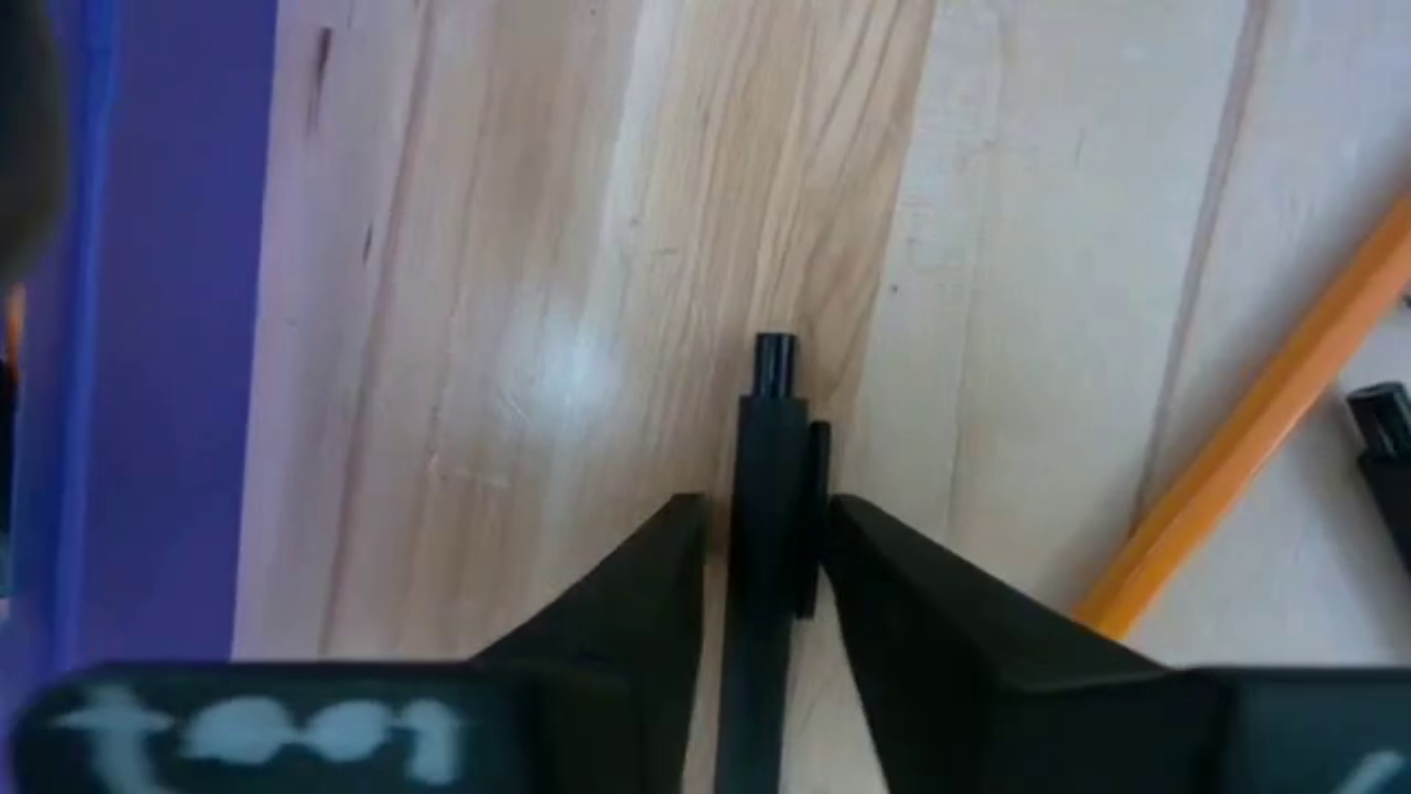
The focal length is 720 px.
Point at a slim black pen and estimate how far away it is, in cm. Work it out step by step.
Location: (770, 477)
Opposite edges: (729, 561), (817, 567)
Apparent size = √((817 − 729)² + (567 − 561)²) = 88 px
Real size ≈ 1.1 cm
Distance = focal length × real size ÷ apparent size = 720 × 1.1 ÷ 88 = 9.0 cm
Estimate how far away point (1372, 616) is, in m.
0.09
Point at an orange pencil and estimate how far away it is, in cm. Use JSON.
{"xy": [1257, 431], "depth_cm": 8.8}
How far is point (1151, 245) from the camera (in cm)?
8.9
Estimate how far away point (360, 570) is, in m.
0.10
